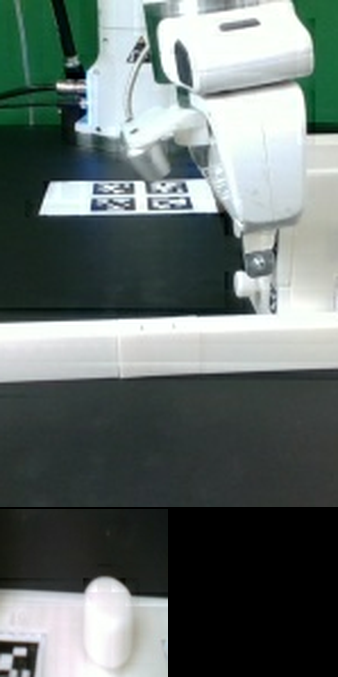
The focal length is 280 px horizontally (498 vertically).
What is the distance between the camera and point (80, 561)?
0.131m

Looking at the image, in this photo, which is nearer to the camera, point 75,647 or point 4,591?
point 75,647

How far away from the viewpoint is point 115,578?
134 mm

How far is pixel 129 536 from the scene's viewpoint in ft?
0.416

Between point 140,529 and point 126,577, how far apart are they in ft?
0.049

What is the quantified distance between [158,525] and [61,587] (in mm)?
48

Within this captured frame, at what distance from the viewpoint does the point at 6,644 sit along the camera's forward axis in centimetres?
10.3

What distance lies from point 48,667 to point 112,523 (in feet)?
0.158

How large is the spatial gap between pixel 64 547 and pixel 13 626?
1.22 inches

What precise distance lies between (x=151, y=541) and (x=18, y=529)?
0.198ft

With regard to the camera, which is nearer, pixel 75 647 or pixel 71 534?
pixel 75 647

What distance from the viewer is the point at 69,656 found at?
0.335 feet

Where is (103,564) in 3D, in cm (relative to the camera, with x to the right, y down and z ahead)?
(0.9, -0.7, 13.1)

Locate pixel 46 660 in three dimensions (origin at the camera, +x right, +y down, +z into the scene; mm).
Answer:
(-13, 13, 101)

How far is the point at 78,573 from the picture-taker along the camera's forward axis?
13.3 centimetres

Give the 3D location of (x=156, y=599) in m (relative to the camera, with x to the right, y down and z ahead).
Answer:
(0.035, 0.002, 0.137)

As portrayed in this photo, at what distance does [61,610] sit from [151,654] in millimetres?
44

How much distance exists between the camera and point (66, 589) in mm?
135

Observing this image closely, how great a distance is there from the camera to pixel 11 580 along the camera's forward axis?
13.4cm

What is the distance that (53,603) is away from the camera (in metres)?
0.133
